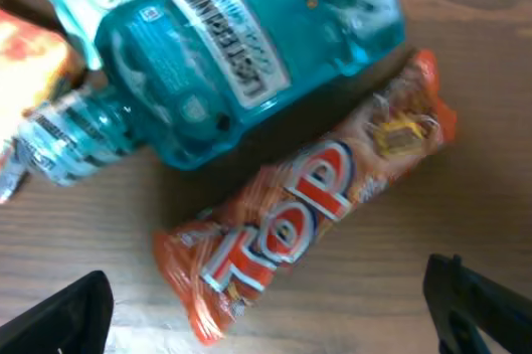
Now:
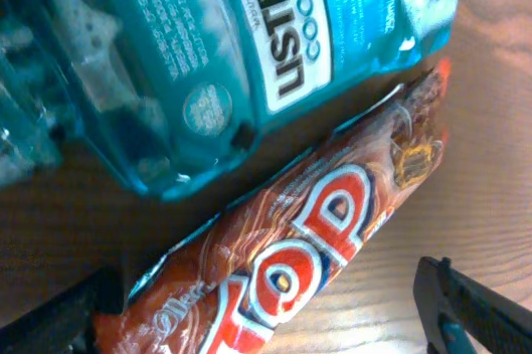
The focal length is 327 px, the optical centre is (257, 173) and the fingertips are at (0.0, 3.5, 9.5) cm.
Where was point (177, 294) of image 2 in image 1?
[199, 228]
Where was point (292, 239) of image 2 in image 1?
[289, 201]
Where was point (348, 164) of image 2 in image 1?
[327, 142]
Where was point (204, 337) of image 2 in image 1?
[215, 255]
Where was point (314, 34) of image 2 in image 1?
[266, 58]
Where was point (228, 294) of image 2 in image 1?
[238, 235]
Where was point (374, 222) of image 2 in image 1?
[358, 184]
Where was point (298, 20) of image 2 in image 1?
[250, 52]
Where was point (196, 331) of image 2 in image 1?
[209, 250]
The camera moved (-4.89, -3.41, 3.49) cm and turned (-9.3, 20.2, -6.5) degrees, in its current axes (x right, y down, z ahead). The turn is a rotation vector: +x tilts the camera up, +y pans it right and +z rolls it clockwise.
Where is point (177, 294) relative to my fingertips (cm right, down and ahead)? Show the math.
Match in image 1: (199, 228)
Lens distortion: small
Corrected for the turn = (199, 228) rotated by (9.3, -20.2, 6.5) degrees = (64, 163)
Shift in y = 163 - 294 = -131 px
Pixels from centre = 163 - 173 = -10 px
Depth = (focal length × move down - pixels from centre × move ahead) / shift = (327 × (-3.41) - (-10) × 3.49) / (-131) = (-1115.07 - (-34.9)) / (-131) = -1080.17 / (-131) = 8.2 cm
Right of the camera = (x - centre x) × depth / focal length = (177 - 257) × 8.2 / 327 = -2.0 cm
Down from the camera = (y - centre y) × depth / focal length = (294 - 173) × 8.2 / 327 = 3.0 cm
Offset = (right, down, depth) - fingertips = (-2.0, 3.0, 8.2) - (0.0, 3.5, 9.5) = (-2.0, -0.5, -1.3) cm
Between the fingers? maybe
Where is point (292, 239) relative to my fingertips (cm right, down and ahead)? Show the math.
Match in image 1: (289, 201)
Lens distortion: small
Corrected for the turn = (289, 201) rotated by (9.3, -20.2, 6.5) degrees = (171, 144)
Shift in x = 171 - 292 = -121 px
Pixels from centre = 171 - 257 = -86 px
Depth = (focal length × move right - pixels from centre × move ahead) / shift = (327 × (-4.89) - (-86) × 3.49) / (-121) = (-1599.03 - (-300.14)) / (-121) = -1298.89 / (-121) = 10.7 cm
Right of the camera = (x - centre x) × depth / focal length = (292 - 257) × 10.7 / 327 = 1.1 cm
Down from the camera = (y - centre y) × depth / focal length = (239 - 173) × 10.7 / 327 = 2.2 cm
Offset = (right, down, depth) - fingertips = (1.1, 2.2, 10.7) - (0.0, 3.5, 9.5) = (1.1, -1.3, 1.2) cm
Between the fingers? no
